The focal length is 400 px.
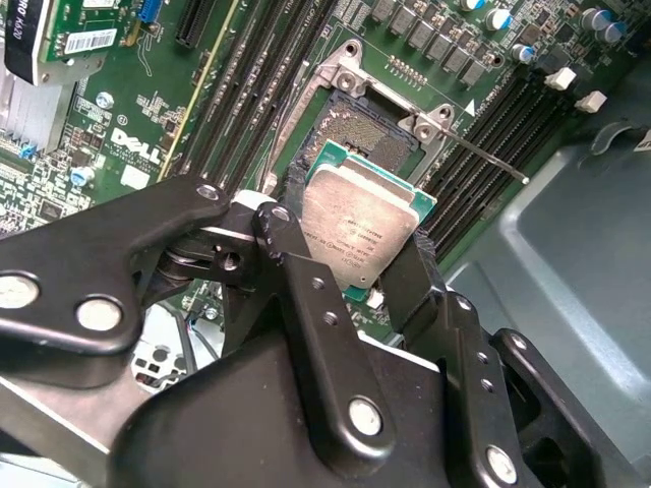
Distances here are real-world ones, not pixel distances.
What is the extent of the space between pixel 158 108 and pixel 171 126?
0.010 meters

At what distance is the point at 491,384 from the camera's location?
0.288 ft

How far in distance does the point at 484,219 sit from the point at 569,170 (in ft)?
0.159

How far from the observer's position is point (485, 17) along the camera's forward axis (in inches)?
7.08

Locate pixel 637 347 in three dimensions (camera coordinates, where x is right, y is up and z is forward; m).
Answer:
(0.108, -0.036, 0.137)

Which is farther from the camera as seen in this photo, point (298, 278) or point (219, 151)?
point (219, 151)

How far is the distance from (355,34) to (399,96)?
0.115ft

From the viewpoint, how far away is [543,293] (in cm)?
18.0

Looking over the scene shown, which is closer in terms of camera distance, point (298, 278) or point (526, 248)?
point (298, 278)

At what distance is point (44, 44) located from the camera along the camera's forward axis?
12.3cm

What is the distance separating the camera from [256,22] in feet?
0.592

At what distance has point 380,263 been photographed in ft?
0.494

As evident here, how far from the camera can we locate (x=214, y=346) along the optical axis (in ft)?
0.987

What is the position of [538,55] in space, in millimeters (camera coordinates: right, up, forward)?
(101, 88, 187)

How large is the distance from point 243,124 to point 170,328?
6.65 inches

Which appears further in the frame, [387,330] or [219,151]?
[387,330]

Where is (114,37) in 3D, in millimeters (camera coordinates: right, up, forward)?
(-84, 82, 159)

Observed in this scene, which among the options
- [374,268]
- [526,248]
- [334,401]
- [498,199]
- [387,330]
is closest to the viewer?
[334,401]

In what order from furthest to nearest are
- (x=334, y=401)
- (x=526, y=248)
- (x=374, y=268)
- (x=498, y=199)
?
(x=498, y=199) > (x=526, y=248) > (x=374, y=268) > (x=334, y=401)

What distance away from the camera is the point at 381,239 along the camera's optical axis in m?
0.145

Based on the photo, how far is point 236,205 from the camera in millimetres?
118

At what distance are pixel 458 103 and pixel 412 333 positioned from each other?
130 millimetres

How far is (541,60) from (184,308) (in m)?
0.242
